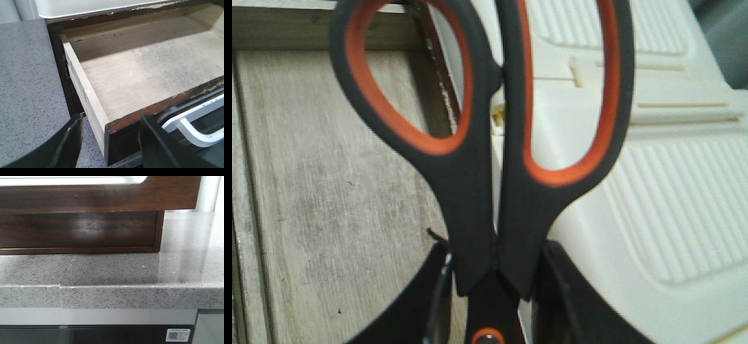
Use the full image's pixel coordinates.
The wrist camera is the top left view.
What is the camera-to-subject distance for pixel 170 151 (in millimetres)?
73

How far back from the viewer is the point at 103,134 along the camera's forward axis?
0.133 meters

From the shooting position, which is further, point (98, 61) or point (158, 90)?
point (98, 61)

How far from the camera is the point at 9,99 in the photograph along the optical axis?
15.42 inches

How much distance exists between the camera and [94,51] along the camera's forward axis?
0.977ft

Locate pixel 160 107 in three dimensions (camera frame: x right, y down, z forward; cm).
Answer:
(3.7, 2.3, 13.2)

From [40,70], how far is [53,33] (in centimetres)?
27.4

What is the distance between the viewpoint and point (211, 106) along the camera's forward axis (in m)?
0.161

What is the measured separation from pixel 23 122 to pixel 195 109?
326 millimetres

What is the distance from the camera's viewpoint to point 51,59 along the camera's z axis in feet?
1.638

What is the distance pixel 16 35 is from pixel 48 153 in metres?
0.630

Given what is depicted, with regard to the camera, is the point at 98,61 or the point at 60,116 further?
the point at 60,116

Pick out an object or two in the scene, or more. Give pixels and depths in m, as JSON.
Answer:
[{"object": "white bar", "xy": [192, 130], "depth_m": 0.144}]

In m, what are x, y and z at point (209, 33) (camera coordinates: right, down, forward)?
(0.219, -0.098, 0.391)

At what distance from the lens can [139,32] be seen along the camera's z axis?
14.30 inches

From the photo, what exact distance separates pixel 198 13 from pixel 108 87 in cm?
29.8

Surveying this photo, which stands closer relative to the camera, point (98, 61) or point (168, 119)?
point (168, 119)

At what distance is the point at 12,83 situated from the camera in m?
0.430
